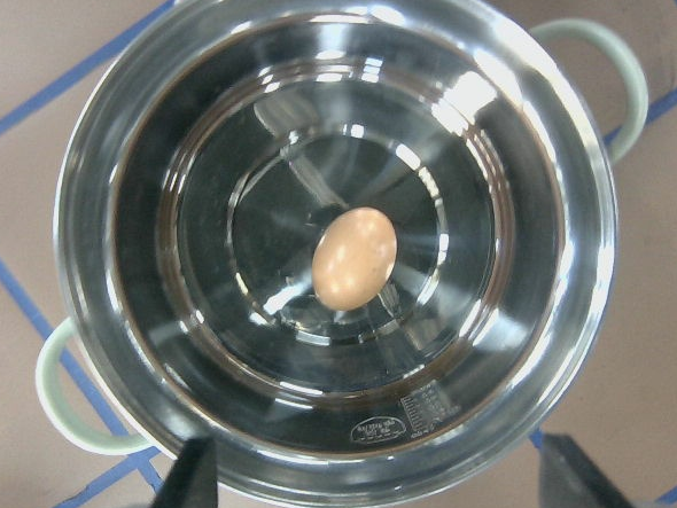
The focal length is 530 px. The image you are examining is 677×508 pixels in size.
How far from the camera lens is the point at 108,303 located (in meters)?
0.234

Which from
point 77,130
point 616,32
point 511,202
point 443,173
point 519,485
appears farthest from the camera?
point 519,485

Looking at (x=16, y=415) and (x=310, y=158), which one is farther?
(x=16, y=415)

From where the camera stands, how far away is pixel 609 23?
343 mm

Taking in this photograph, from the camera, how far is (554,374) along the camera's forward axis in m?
0.237

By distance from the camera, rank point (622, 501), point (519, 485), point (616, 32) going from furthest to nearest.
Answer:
point (519, 485) > point (616, 32) > point (622, 501)

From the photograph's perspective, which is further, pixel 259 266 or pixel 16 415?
pixel 16 415

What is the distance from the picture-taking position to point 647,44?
1.130ft

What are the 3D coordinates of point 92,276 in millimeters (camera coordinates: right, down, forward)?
(-108, 10, 232)

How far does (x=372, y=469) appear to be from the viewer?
0.242m

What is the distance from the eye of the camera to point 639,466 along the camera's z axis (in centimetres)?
36.6

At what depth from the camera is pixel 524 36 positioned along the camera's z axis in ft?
0.728

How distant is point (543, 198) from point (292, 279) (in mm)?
147

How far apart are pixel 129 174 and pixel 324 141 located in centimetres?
11.2

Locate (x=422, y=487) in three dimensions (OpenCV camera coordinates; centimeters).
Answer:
(3.7, 10.3, 23.2)

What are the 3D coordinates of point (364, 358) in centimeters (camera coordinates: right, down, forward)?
(1.5, 6.2, 31.4)

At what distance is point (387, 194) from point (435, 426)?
134 mm

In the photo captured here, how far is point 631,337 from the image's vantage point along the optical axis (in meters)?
0.359

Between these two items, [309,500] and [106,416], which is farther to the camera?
[106,416]

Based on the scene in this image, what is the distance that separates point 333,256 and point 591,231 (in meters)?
0.131

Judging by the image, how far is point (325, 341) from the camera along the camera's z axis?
319mm

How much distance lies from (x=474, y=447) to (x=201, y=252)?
176 millimetres

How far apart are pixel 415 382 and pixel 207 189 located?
6.23 inches
